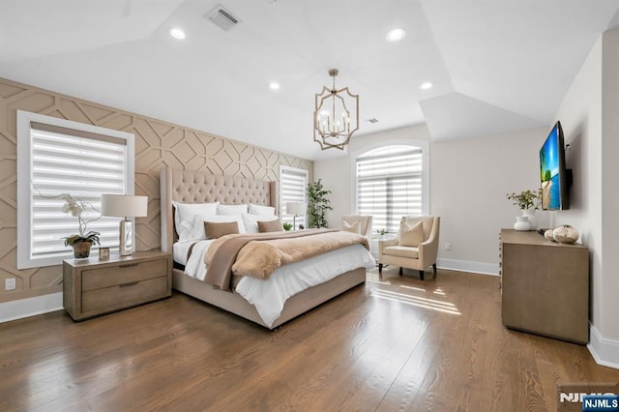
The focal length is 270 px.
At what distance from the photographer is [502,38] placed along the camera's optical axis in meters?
2.35

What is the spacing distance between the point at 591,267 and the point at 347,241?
2.21 m

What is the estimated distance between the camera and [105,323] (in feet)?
8.45

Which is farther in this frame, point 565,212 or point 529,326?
point 565,212

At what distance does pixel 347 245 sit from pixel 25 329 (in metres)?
3.32

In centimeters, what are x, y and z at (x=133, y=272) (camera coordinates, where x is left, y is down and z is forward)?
(196, 74, 298)

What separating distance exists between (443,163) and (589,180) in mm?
2756

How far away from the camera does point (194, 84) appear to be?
348cm

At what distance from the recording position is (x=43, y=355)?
2.02m

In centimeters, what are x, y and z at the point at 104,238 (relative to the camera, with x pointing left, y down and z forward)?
(257, 41, 335)

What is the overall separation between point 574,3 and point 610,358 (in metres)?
2.50

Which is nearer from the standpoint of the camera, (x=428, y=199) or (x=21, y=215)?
(x=21, y=215)

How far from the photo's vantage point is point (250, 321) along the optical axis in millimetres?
2619

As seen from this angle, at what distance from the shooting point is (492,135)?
4.37 metres

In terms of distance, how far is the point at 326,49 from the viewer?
2852mm

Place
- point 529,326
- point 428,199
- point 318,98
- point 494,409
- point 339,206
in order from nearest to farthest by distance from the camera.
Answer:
point 494,409
point 529,326
point 318,98
point 428,199
point 339,206

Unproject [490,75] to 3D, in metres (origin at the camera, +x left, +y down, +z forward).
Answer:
(-2.03, -1.45, 2.98)

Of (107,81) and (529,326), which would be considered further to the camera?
(107,81)

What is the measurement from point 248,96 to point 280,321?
10.3ft

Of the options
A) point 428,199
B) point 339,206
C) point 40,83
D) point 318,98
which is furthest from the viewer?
point 339,206

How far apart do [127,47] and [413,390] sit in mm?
3896

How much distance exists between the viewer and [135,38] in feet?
8.77

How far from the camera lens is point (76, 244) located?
2863 millimetres
